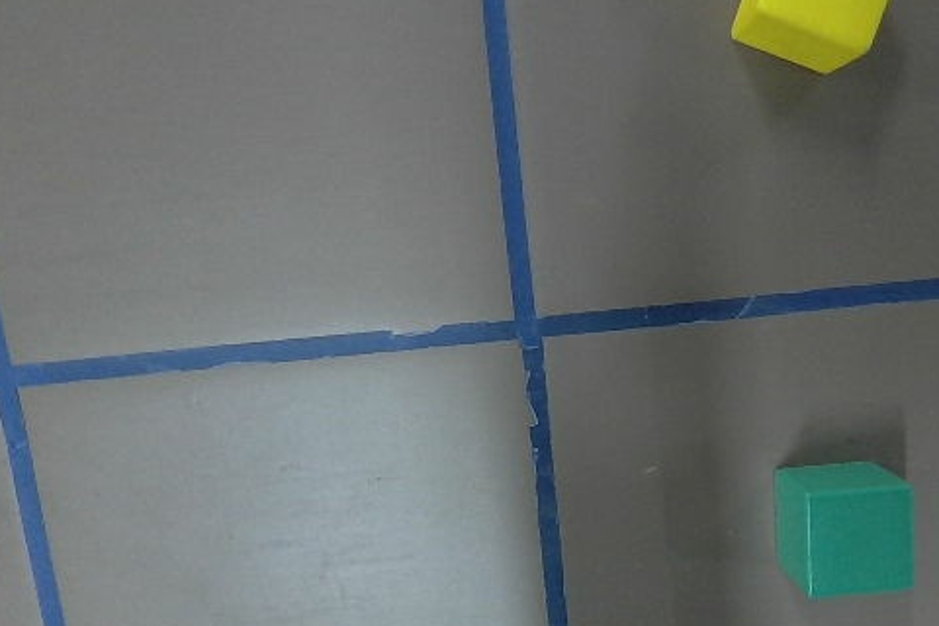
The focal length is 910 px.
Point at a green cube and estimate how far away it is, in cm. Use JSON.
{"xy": [844, 527], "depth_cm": 39.9}
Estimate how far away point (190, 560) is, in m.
0.43
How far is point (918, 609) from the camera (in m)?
0.46
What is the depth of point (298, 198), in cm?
40.4
